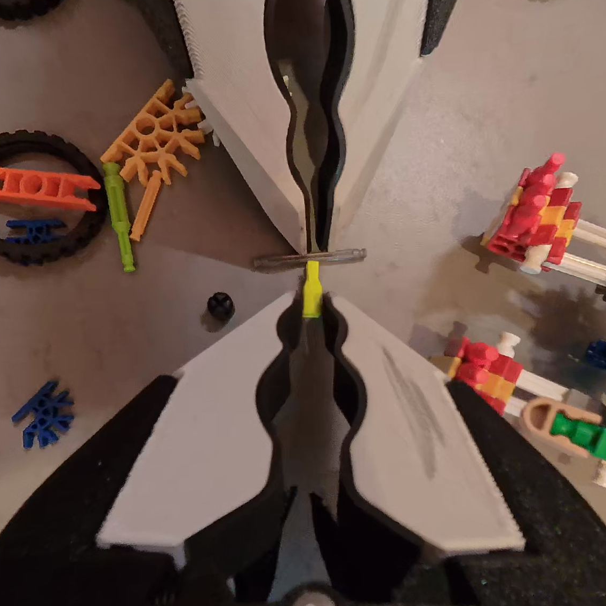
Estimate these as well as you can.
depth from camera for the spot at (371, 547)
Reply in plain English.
About 69 millimeters from the camera.
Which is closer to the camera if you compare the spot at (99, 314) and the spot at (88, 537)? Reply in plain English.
The spot at (88, 537) is closest.
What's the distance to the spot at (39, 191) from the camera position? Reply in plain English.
That's 146 millimeters.
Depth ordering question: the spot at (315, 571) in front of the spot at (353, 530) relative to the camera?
No.
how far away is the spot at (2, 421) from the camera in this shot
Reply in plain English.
It's 144 millimeters away.
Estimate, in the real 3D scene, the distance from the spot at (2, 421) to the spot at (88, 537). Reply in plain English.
Around 107 millimeters, point to point.
